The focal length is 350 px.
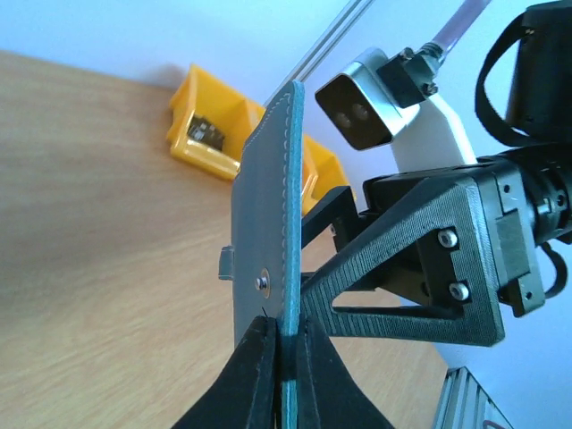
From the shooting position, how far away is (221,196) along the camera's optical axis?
53.1cm

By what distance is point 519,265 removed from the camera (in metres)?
0.135

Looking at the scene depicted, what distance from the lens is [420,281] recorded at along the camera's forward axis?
0.171 metres

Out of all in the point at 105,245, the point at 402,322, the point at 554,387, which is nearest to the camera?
the point at 402,322

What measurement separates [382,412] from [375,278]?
14.14 inches

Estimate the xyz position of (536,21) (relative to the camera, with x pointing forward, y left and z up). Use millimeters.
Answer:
(163, -119, 89)

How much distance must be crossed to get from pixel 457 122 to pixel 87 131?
423 millimetres

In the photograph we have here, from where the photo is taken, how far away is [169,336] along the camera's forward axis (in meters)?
0.334

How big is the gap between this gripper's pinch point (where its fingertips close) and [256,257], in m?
0.026

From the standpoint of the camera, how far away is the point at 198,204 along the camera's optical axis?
0.484 metres

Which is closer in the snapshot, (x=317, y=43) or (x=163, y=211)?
(x=163, y=211)

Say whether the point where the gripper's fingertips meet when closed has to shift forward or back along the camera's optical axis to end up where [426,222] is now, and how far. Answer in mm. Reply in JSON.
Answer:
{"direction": "forward", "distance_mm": 31}

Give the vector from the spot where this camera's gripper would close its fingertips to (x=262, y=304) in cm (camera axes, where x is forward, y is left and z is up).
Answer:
(0.8, 0.7, 0.7)

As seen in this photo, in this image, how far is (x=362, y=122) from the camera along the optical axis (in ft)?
0.564

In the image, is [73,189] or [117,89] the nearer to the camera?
[73,189]

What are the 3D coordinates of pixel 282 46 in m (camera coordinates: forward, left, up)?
(0.722, 0.001, 0.342)

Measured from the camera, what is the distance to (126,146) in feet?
1.507

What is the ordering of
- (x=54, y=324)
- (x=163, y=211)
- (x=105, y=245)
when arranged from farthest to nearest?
(x=163, y=211), (x=105, y=245), (x=54, y=324)

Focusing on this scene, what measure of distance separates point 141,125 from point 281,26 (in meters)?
0.346

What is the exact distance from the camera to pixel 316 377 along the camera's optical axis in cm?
6.3

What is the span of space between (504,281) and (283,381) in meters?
0.097

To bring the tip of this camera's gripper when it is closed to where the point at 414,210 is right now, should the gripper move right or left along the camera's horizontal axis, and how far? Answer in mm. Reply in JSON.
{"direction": "right", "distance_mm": 47}

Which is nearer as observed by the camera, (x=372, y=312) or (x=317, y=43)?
(x=372, y=312)

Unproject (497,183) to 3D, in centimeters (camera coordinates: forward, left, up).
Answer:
(13.1, -8.1, 1.1)

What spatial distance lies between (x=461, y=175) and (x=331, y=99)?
0.250 ft

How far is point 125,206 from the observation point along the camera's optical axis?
396 mm

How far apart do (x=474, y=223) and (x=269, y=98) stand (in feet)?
2.576
